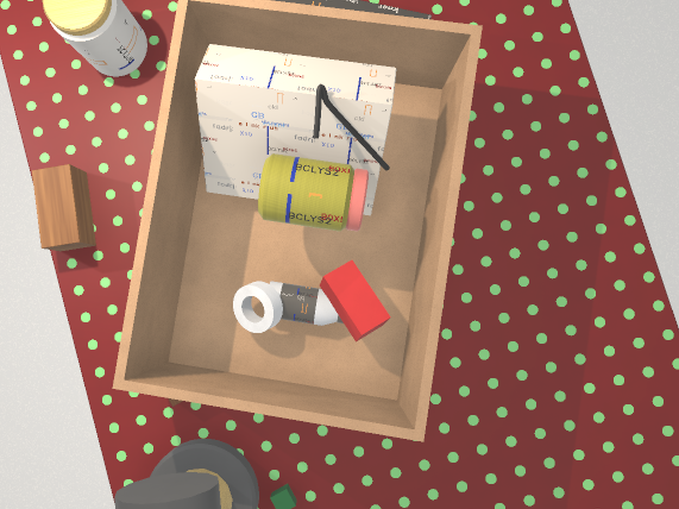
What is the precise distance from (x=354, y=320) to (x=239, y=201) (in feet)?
0.70

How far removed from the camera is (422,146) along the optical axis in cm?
79.2

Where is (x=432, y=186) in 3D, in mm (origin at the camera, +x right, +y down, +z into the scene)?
(106, -79, 749)

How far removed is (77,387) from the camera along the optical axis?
63.09 inches

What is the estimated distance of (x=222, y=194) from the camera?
0.79 metres

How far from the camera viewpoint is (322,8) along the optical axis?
2.070ft

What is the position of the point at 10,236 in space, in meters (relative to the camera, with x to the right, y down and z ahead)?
(-0.863, -0.048, 1.625)

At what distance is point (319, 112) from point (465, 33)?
0.526 ft

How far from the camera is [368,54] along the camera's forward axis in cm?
71.3

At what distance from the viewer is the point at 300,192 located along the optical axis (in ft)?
2.12

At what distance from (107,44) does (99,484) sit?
125.4cm

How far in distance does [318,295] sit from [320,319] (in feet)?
0.09

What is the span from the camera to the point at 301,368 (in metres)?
0.77

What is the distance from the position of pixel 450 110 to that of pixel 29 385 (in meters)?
1.38

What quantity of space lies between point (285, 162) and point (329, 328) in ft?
0.74

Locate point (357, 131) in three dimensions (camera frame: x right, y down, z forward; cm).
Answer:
(1.8, -12.4, 65.2)

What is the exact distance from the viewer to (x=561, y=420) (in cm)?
77.7

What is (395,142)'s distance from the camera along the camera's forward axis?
2.600 feet
